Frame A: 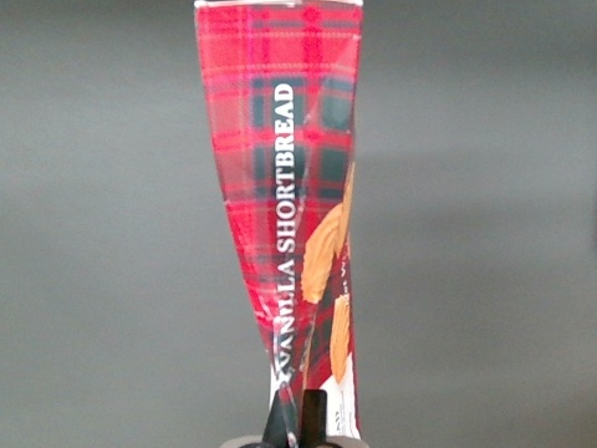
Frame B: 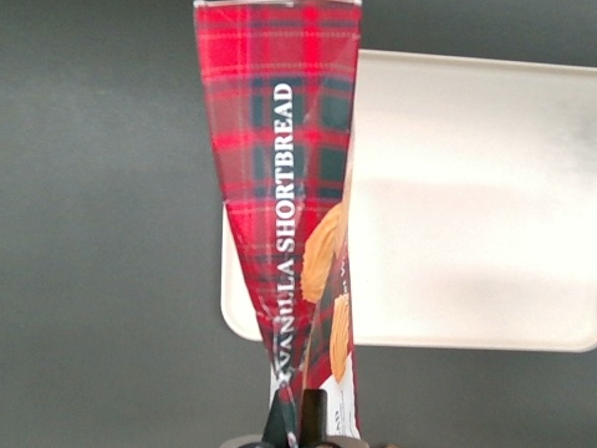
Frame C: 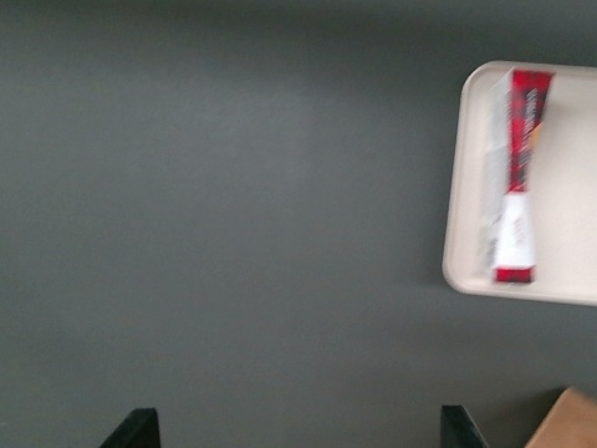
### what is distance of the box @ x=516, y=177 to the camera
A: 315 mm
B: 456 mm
B

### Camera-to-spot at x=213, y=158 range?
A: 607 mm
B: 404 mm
A

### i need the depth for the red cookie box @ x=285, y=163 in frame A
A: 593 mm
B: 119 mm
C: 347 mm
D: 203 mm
B

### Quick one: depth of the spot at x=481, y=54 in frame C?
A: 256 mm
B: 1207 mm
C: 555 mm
C

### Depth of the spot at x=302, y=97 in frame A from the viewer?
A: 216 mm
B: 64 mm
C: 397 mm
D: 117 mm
D

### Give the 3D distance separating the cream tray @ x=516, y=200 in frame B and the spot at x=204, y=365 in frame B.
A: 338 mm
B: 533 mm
A

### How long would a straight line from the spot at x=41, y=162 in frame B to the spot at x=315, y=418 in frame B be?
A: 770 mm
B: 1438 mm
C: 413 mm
C

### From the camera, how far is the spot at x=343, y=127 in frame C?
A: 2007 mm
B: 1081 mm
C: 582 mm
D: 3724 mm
C

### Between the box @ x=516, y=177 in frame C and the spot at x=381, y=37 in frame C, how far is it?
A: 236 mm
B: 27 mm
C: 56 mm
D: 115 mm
A

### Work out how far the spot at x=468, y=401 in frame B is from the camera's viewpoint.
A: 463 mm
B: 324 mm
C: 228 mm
A

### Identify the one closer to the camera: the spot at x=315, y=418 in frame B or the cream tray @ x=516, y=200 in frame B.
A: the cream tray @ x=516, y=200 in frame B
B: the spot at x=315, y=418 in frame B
B

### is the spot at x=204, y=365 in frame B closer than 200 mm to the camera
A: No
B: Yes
A

